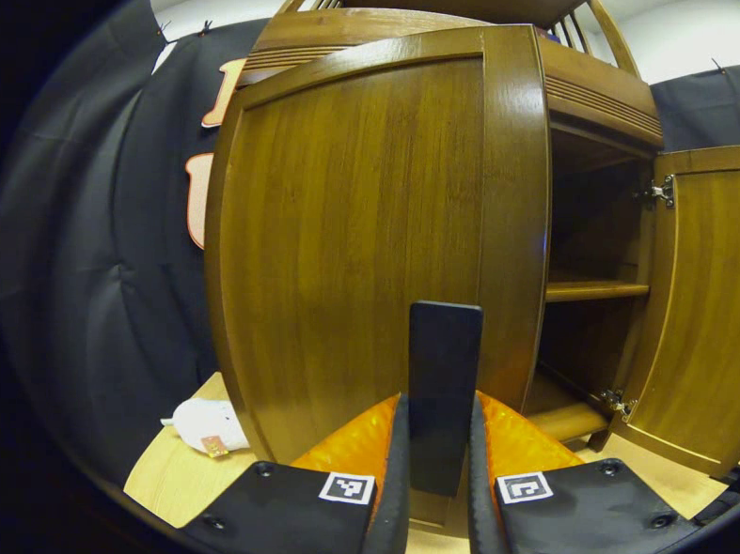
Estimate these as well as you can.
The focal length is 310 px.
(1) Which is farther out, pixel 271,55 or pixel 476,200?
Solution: pixel 271,55
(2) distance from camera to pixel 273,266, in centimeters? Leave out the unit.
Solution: 22.4
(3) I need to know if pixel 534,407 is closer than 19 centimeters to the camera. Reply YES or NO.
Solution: NO
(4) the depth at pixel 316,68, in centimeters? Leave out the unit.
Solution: 18.2
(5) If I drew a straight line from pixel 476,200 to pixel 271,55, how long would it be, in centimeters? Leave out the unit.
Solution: 29.2
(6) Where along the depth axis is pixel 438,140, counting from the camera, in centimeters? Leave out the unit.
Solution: 15.7
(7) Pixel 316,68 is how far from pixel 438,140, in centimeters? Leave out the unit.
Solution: 13.3
